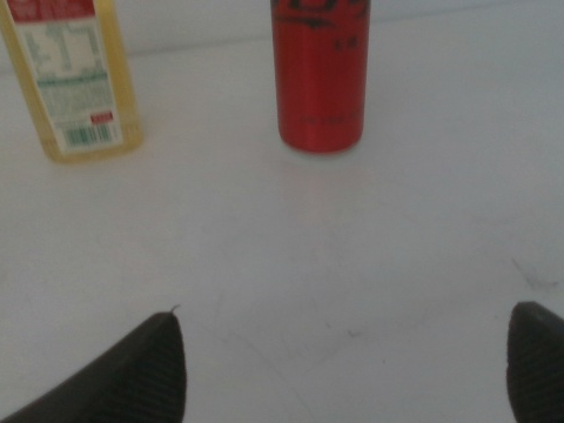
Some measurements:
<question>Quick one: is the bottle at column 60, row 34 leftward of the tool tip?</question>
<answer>Yes</answer>
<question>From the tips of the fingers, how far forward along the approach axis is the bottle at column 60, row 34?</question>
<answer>19.9 centimetres</answer>
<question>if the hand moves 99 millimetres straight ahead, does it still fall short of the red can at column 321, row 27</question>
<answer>Yes</answer>
